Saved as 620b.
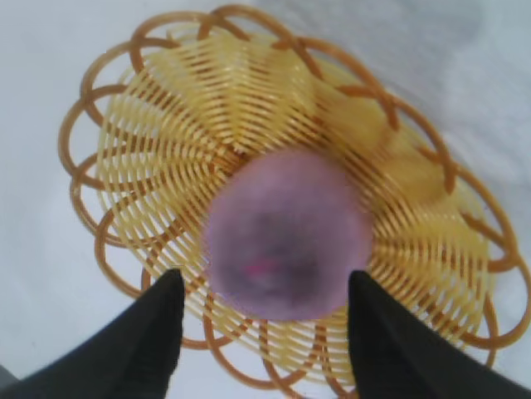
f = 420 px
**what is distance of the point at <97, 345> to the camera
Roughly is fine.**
About 8 centimetres

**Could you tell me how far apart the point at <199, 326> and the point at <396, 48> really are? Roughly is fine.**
About 19 centimetres

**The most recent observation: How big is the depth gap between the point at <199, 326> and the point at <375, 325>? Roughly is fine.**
About 16 centimetres

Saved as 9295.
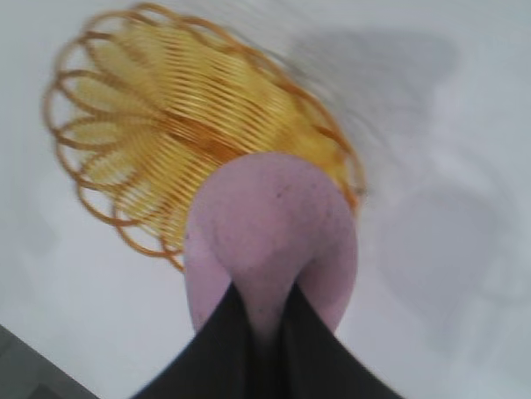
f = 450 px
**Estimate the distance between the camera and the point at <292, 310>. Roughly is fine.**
About 10 centimetres

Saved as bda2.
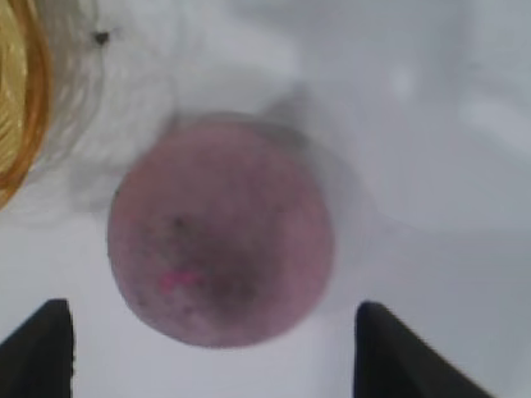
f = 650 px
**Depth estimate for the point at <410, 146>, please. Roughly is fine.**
About 19 centimetres

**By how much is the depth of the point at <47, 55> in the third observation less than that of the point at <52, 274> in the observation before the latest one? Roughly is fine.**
15 centimetres

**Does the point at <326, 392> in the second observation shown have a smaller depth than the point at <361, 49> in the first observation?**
Yes

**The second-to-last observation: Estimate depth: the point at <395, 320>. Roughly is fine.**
About 27 centimetres

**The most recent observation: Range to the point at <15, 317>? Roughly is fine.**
About 23 centimetres

